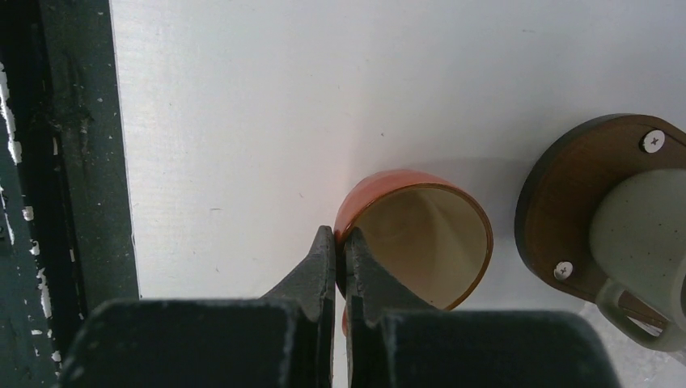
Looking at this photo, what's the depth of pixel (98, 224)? around 168mm
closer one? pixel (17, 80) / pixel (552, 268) pixel (17, 80)
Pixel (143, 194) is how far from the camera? around 166mm
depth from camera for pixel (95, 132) around 155mm
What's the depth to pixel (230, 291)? around 190mm
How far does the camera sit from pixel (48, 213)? around 163mm
